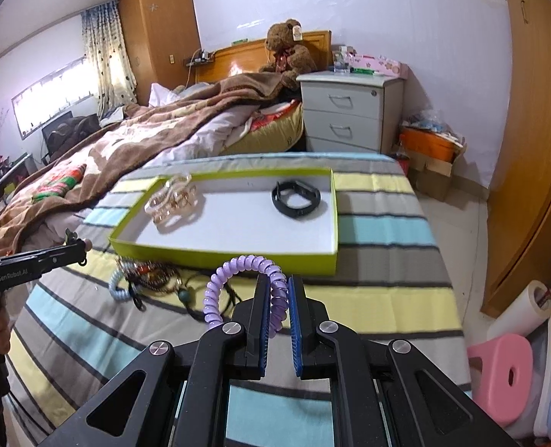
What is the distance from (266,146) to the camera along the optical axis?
967 mm

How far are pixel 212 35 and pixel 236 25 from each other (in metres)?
0.34

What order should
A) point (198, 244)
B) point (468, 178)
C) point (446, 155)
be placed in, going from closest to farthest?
point (198, 244) → point (446, 155) → point (468, 178)

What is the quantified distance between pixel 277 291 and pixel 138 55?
2685 mm

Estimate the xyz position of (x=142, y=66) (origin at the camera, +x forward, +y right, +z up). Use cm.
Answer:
(169.2, -133.4, 157.4)

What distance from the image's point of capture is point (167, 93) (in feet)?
5.39

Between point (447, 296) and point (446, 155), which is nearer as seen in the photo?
point (447, 296)

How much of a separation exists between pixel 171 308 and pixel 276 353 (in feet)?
0.37

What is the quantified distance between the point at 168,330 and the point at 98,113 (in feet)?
9.22

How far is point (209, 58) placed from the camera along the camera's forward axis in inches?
64.28

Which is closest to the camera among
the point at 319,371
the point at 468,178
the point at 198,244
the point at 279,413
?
the point at 319,371

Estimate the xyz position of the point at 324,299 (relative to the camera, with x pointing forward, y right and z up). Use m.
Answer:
(0.195, 0.043, -0.066)

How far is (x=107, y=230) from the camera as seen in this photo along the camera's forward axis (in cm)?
31.8

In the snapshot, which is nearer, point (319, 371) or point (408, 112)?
point (319, 371)

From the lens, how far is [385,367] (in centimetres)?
6.0

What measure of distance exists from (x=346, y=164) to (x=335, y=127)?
69.1cm

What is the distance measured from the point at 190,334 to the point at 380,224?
0.23 m

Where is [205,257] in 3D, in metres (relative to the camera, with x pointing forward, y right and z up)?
(0.220, -0.068, -0.033)

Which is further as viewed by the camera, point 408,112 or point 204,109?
point 408,112

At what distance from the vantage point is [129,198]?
15.19 inches

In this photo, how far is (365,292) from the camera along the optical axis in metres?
0.19

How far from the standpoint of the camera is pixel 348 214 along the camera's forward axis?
27.5cm

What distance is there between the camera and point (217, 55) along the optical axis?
1607mm
